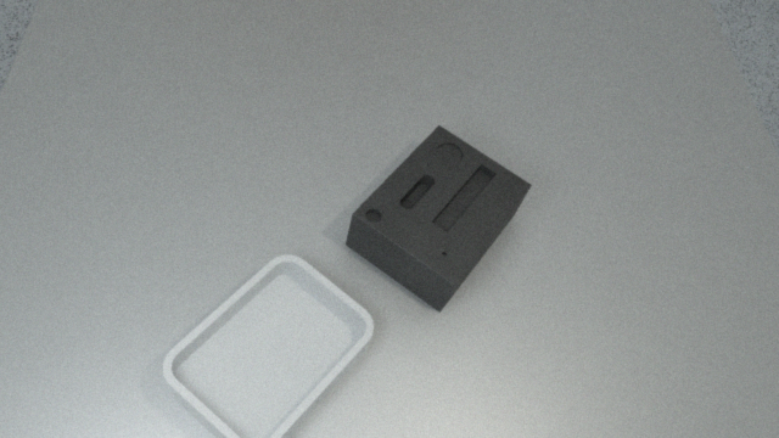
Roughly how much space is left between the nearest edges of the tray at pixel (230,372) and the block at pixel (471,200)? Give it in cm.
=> 7
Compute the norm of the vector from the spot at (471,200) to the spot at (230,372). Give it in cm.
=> 37
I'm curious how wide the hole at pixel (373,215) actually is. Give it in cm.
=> 2
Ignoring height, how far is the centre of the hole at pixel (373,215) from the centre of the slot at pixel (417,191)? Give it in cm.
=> 7
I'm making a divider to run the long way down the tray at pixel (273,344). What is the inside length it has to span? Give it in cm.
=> 19
